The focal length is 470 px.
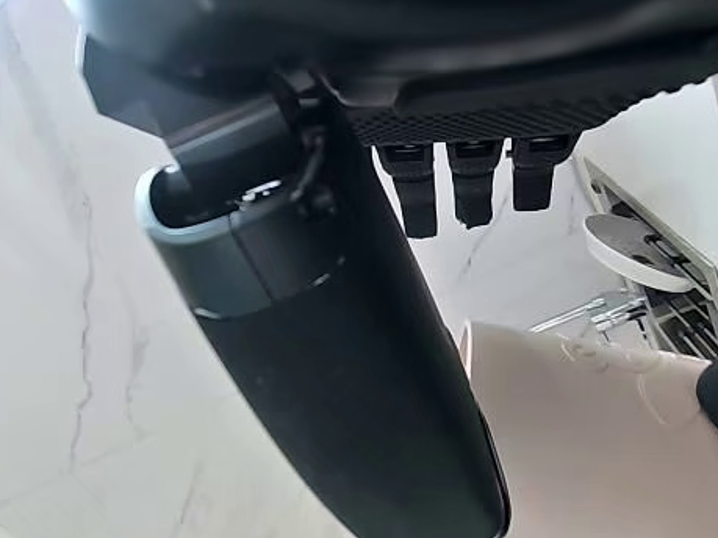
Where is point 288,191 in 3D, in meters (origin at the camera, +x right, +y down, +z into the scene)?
(-0.008, -0.009, 0.057)

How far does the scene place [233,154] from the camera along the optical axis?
5.7cm

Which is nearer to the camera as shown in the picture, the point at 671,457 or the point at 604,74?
the point at 604,74

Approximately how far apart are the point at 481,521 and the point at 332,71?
7.6 centimetres

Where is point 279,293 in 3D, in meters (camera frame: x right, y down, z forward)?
(-0.010, 0.003, 0.060)

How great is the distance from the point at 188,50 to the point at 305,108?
0.53 inches

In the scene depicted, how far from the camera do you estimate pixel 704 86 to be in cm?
30.0

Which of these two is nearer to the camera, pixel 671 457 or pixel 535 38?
pixel 535 38

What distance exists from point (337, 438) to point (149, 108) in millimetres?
50

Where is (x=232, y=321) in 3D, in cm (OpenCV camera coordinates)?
(-1.6, 0.7, 6.3)

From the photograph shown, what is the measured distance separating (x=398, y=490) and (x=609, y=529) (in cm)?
12.2

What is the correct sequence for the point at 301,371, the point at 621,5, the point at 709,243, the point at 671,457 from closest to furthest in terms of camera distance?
1. the point at 621,5
2. the point at 301,371
3. the point at 671,457
4. the point at 709,243

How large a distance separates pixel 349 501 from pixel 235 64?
6.5 cm

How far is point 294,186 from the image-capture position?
0.057 m

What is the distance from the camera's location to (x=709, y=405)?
5.80 inches

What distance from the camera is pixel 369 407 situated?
0.223 ft

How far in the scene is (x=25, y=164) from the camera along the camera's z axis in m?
0.899

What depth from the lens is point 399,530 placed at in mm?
80

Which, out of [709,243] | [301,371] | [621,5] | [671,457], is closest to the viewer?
[621,5]

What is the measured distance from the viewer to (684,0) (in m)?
0.044

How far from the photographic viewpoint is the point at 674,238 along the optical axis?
490mm

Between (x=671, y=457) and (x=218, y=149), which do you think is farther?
(x=671, y=457)

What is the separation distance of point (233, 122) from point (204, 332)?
0.027 metres
